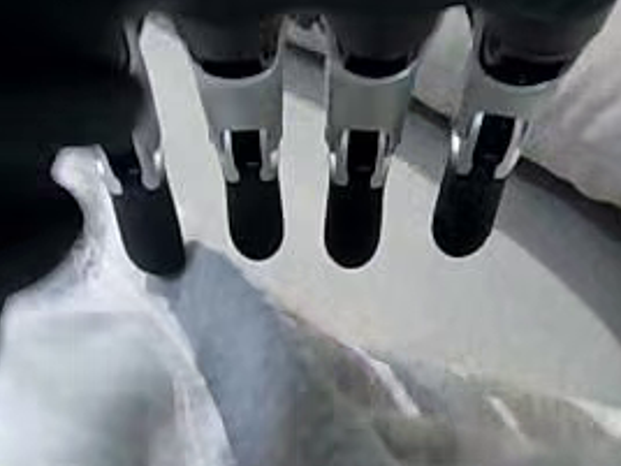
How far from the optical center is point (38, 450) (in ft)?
0.36

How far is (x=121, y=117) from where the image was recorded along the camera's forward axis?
0.06m

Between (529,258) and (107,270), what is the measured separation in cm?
29.8

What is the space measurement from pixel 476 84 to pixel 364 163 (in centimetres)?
3.2

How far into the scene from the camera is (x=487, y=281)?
0.40 m

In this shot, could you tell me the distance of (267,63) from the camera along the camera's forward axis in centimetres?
14.0

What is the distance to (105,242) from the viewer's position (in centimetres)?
16.8

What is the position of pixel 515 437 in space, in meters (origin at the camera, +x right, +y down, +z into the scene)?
(0.030, 0.030, 0.103)

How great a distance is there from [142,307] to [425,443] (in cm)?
6.9

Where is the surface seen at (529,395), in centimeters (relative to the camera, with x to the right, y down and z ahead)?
(3.7, 2.7, 12.2)

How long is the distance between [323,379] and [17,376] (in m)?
0.06

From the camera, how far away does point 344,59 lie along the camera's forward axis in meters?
0.14

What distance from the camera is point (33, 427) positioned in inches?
4.55

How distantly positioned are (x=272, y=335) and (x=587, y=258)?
1.115 feet

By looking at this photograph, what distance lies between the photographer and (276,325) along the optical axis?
0.399 ft

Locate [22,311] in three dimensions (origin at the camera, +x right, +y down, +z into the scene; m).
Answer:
(-0.059, 0.016, 0.148)

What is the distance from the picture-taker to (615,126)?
0.35 meters

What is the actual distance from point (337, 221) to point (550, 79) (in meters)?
0.06
